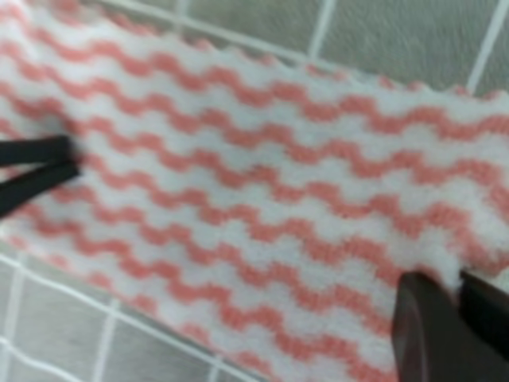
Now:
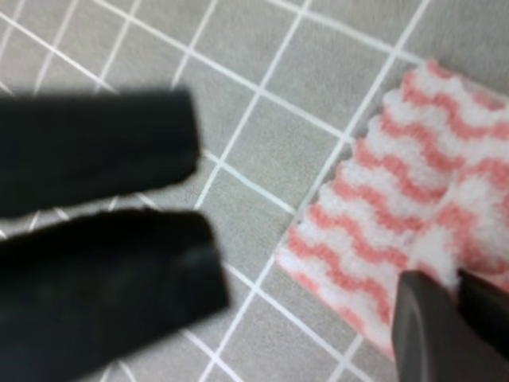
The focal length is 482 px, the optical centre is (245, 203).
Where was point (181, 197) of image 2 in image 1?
out of view
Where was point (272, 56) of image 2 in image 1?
out of view
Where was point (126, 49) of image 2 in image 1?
out of view
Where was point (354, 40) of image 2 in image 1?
out of view
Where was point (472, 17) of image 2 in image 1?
out of view
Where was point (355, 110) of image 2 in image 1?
out of view
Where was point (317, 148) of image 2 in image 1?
out of view
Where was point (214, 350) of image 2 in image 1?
out of view
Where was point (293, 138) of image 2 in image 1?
out of view
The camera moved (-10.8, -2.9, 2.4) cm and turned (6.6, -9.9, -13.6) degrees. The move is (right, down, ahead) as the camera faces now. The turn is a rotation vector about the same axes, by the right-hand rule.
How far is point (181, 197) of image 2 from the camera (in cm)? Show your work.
Match in image 1: out of view, so can't triangulate
Depth by eye ≈ 24.2 cm
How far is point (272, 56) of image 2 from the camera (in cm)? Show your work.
Match in image 1: out of view, so can't triangulate
Depth by eye ≈ 22.2 cm
